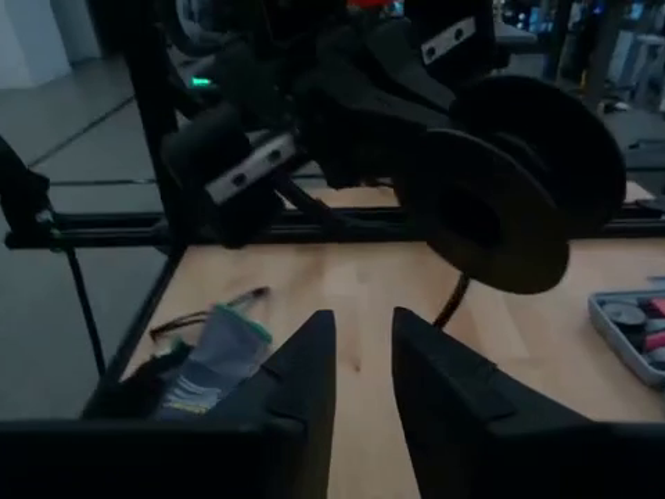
Determine the axial distance between the fingertips and the round disc seen at (480, 207). Answer in inches.
~1.9in
Report the horizontal and vertical correction that brings the gripper in line with the round disc seen at (480, 207). Answer in inches.
Right: 1.7in / up: 0.7in
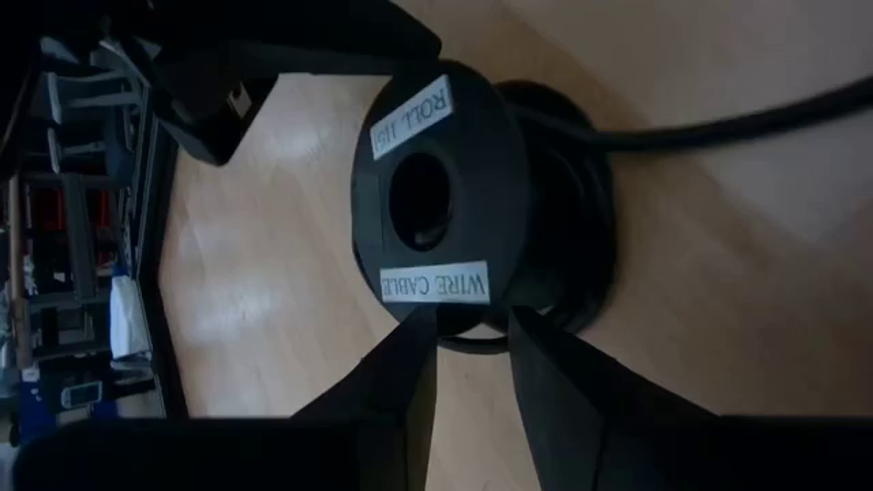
Report the horizontal and vertical correction that brings the gripper in line with the small black spool seen at (489, 190). Answer in inches.
Right: 0.0in / up: 1.4in
